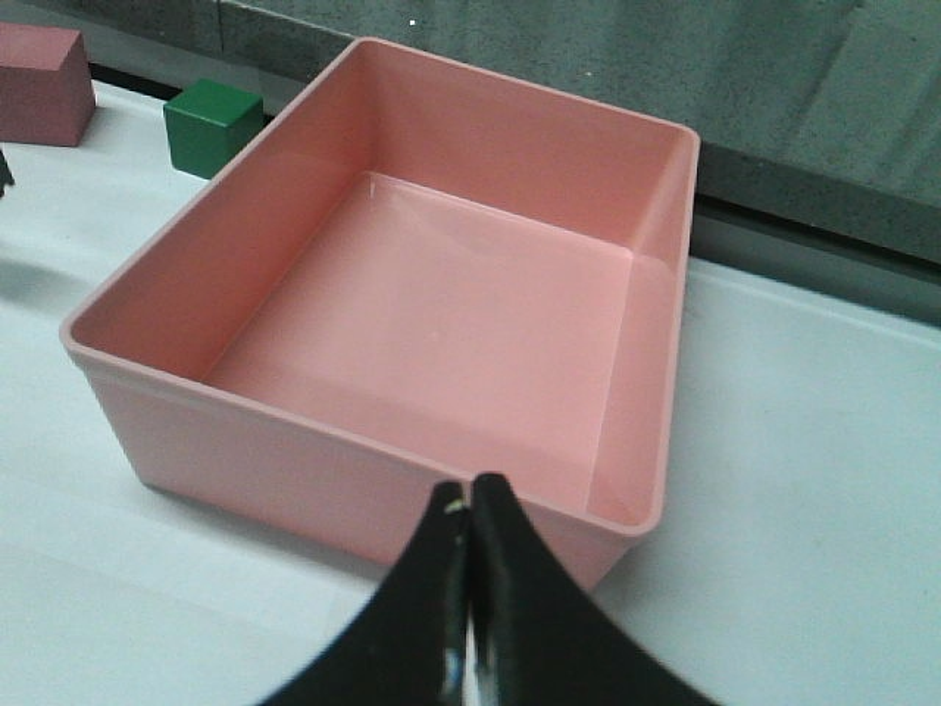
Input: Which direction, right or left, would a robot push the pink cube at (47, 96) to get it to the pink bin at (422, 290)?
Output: right
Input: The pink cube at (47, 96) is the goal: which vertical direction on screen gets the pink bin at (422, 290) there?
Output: up
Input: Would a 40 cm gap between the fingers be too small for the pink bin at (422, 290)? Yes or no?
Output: no
